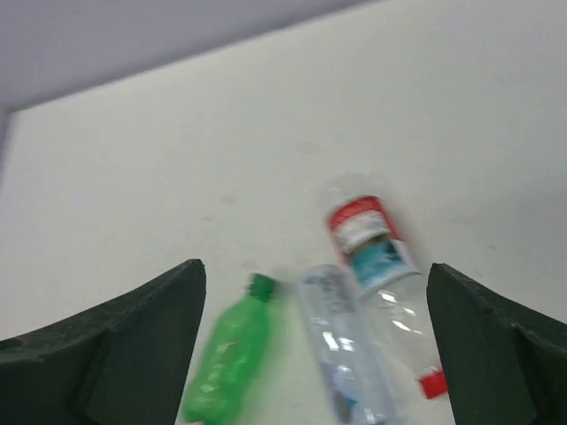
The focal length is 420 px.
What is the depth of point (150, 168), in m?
0.615
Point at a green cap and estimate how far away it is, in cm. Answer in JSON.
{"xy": [262, 285], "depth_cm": 44.3}
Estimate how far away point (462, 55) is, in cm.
49.4
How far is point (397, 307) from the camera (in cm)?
40.1
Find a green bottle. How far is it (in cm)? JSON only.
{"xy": [240, 340], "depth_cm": 41.6}
